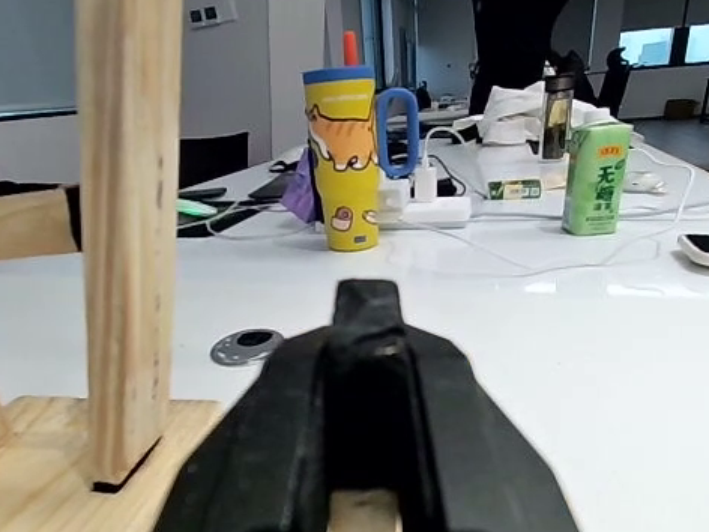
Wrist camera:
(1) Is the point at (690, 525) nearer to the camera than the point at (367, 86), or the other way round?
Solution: The point at (690, 525) is the nearer one.
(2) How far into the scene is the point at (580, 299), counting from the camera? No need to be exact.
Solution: Roughly 35 centimeters from the viewpoint.
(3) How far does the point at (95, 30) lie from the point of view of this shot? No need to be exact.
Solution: Roughly 15 centimeters from the viewpoint.
